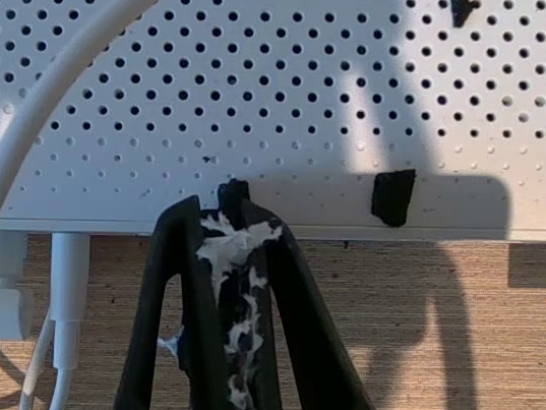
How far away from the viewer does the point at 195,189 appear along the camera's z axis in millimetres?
127

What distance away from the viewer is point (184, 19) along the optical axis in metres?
0.126

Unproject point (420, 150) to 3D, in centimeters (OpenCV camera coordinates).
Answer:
(2.7, -1.0, 13.5)

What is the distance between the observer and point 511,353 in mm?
175

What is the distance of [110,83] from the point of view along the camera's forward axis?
0.124 metres

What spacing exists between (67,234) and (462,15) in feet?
0.288

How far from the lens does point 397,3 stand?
13.3 cm

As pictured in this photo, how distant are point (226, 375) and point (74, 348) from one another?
0.223 ft

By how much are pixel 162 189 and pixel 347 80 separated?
0.041 metres

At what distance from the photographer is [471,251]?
173mm

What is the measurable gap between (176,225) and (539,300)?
10.6 centimetres

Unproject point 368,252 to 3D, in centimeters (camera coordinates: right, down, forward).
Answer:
(2.3, 1.2, 16.9)

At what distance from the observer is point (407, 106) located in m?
0.134

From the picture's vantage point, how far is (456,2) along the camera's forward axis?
5.27 inches

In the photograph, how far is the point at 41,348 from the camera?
6.00 inches

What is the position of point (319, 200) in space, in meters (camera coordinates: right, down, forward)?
(0.008, -0.001, 0.131)
